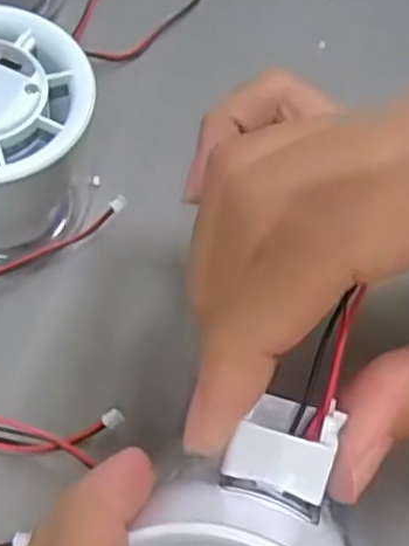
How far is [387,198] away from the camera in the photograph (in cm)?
12.8

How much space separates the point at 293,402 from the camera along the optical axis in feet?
0.51

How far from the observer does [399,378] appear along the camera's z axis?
146 millimetres

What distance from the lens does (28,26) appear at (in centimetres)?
19.5

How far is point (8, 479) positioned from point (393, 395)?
0.11 m

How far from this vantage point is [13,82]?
0.18 m

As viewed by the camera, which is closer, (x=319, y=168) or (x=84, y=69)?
(x=319, y=168)

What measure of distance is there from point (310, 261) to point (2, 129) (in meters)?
0.09

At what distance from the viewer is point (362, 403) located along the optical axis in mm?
143

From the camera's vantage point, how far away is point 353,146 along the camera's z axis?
0.15 meters

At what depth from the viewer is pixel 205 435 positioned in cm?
13.6

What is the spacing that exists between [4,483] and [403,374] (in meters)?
0.11

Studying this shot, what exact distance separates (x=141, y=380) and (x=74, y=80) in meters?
0.09

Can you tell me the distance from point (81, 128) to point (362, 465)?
0.10 meters

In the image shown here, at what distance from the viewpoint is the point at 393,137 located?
0.14m

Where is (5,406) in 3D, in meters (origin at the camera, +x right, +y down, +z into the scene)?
(-0.057, 0.038, 0.203)

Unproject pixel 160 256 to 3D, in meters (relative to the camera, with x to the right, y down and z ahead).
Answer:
(-0.014, -0.005, 0.232)

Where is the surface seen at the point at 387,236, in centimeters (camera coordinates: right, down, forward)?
(3.1, -0.6, 12.7)

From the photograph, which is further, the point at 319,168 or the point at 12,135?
the point at 12,135
